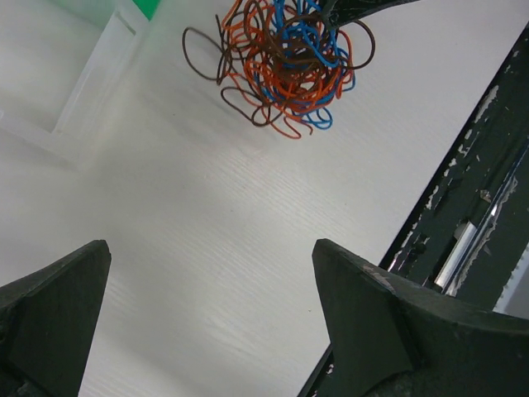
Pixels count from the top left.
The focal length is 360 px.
gripper has to go right for the white bin seen at [20, 61]? Format: JSON
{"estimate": false}
What's the depth of the white bin seen at [20, 61] in this frame (metres)? Format: JSON
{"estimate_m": 0.28}
